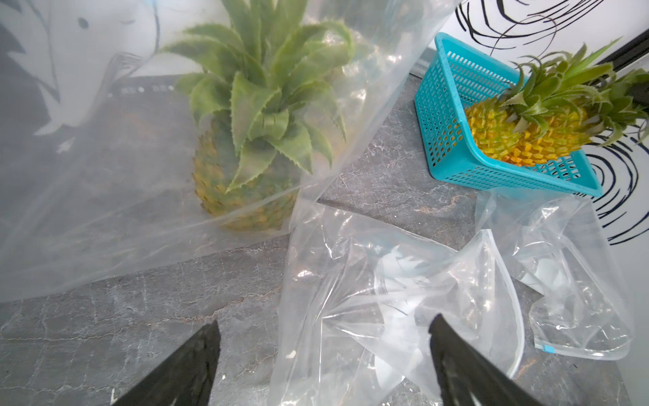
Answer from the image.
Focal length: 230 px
(1) remaining TCP advance to the bag at (370, 279)? I need it in mm. A rough figure will do. Spell it out.
Solution: One hundred sixty-three millimetres
(2) would 40 millimetres of forward travel leave the gripper short of the pineapple at (264, 154)
Solution: Yes
(3) From the jaws, how far left or right is the pineapple at (264, 154)? I need it in mm. A rough figure will do. Spell it out.
Solution: Left thirty-two millimetres
(4) Q: lateral offset of the bag at (370, 279) from the end effector's fingertips. I need it in mm. A rough figure will do. Spell it out.
Solution: Right sixty-four millimetres
